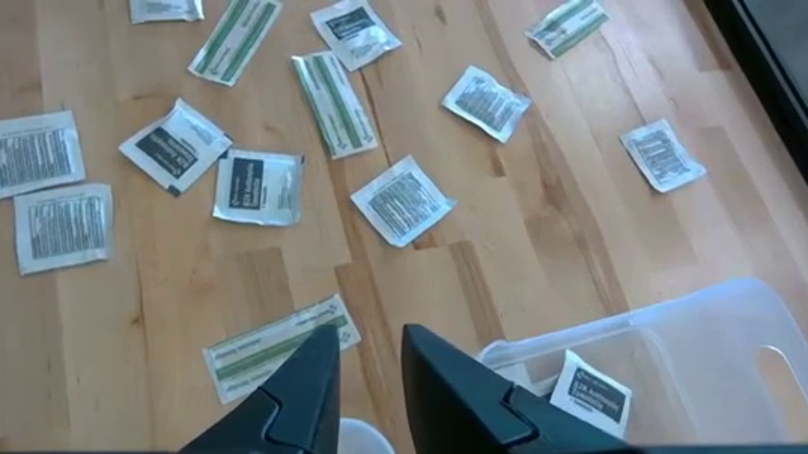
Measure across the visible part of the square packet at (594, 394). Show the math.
Real size ≈ 4.9 cm
Edge pixels: (559, 376), (628, 412)
Size in the image = √((628 − 559)² + (412 − 376)²) = 78 px
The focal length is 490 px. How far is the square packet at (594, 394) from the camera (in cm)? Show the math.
Depth = focal length × real size ÷ size in the image = 490 × 4.9 ÷ 78 = 30.8 cm
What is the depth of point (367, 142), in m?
0.350
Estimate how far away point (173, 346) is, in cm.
28.4
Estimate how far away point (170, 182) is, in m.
0.315
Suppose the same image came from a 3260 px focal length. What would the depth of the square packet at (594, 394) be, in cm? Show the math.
Depth = focal length × real size ÷ size in the image = 3260 × 4.9 ÷ 78 = 204.8 cm
